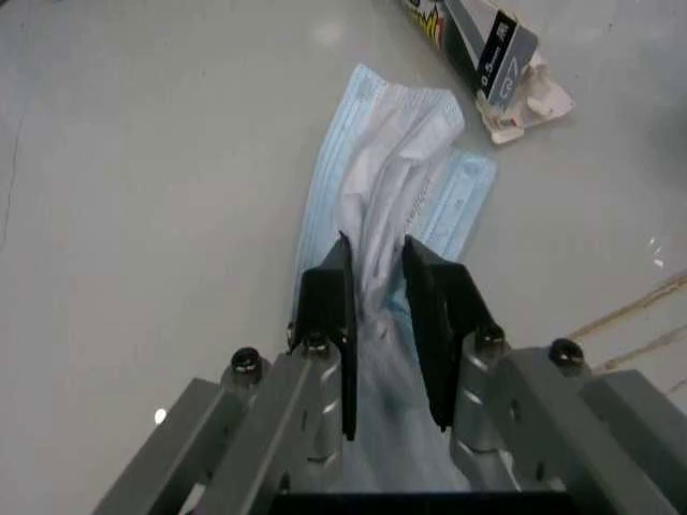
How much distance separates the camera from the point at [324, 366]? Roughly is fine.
0.09 m.

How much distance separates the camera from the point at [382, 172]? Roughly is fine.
0.15 m.

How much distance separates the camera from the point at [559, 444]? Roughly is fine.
0.07 m.

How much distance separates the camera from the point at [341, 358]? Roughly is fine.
0.10 m.

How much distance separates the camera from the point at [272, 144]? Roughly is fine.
0.17 m.

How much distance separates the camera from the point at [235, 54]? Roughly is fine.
0.21 m.

